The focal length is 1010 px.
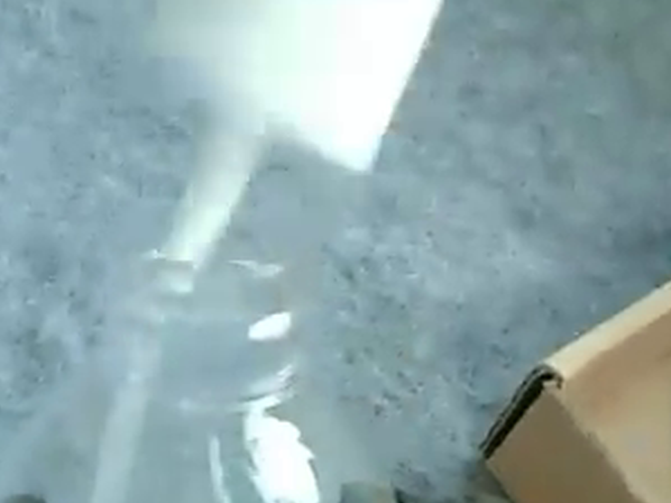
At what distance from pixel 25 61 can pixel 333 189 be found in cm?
9.5

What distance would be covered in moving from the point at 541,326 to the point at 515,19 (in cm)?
11.6

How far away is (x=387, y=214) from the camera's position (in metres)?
0.278

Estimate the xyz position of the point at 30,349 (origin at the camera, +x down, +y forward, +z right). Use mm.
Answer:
(23, 230, -71)

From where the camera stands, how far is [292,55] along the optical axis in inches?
12.08

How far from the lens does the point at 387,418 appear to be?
0.787 ft

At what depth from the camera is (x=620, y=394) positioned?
254 millimetres

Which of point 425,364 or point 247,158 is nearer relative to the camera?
point 425,364

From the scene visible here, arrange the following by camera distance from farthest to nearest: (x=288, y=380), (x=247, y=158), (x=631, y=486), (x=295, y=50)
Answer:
(x=295, y=50), (x=247, y=158), (x=288, y=380), (x=631, y=486)

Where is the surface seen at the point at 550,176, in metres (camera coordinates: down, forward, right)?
(-0.021, 0.299, 0.061)

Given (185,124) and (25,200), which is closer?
(25,200)

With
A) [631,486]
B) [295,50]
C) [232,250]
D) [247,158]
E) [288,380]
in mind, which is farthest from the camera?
[295,50]

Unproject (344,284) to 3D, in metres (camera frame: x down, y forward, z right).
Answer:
(0.008, 0.261, 0.002)

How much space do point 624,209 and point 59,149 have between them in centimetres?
15.8

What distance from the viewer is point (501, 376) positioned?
0.254 m

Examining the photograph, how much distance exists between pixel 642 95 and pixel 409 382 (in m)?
0.134

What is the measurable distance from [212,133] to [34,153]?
4.9 centimetres

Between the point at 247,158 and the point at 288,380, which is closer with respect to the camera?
the point at 288,380

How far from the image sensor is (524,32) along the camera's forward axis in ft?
1.094

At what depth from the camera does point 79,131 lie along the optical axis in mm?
273

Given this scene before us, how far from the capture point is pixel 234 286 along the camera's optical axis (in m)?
0.248

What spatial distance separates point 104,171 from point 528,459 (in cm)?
13.0

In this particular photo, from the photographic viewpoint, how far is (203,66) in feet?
0.974
